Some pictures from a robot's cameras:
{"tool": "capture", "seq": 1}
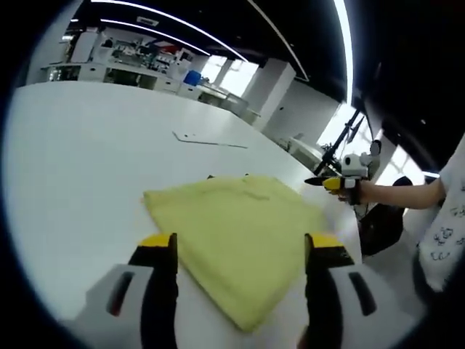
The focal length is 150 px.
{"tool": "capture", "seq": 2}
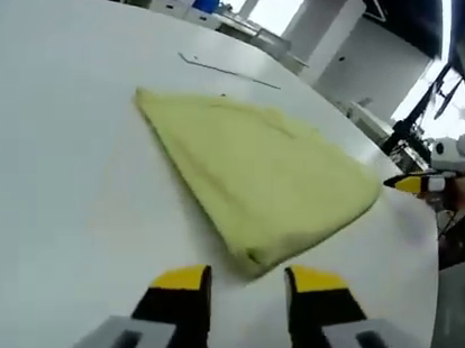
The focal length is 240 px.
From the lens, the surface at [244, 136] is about 0.27m away.
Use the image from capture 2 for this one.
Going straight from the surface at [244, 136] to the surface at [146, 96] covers 0.12m.
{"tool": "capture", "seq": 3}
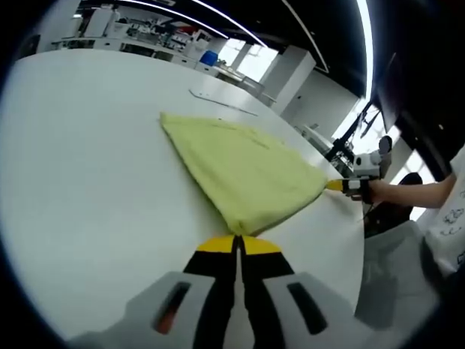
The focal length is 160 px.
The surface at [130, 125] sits 0.17m from the camera.
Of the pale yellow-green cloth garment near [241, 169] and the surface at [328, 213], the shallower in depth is the pale yellow-green cloth garment near [241, 169].
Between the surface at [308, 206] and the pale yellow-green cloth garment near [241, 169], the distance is 0.14m.
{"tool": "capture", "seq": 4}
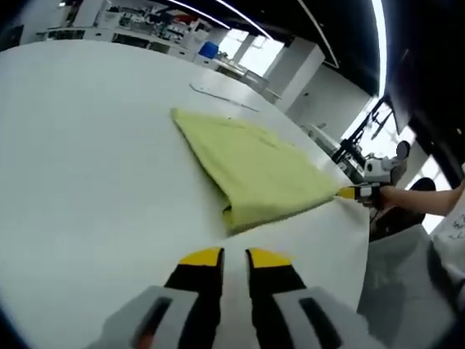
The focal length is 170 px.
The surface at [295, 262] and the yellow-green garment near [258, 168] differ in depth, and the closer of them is the surface at [295, 262].
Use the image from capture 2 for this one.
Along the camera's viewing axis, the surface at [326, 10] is 3.44m out.
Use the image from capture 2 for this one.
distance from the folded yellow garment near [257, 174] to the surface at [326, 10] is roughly 4.79m
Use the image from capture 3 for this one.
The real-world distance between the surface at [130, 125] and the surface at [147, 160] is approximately 0.07m.
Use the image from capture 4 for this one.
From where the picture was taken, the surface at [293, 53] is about 3.60m away.
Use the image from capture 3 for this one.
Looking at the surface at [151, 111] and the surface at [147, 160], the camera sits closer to the surface at [147, 160].
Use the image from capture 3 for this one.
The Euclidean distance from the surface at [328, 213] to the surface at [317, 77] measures 5.66m.
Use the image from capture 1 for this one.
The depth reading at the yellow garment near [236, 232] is 0.20m.
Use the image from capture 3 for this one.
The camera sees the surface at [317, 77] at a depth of 4.04m.
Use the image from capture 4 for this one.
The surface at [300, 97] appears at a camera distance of 4.77m.
